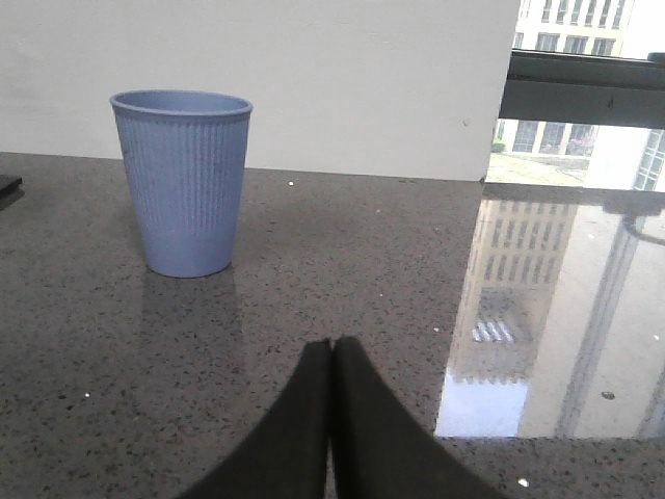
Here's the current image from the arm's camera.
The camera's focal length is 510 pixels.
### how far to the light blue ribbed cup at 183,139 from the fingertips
0.20 m.

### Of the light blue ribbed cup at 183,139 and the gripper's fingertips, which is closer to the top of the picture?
The light blue ribbed cup at 183,139.

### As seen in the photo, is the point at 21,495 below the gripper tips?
Yes.

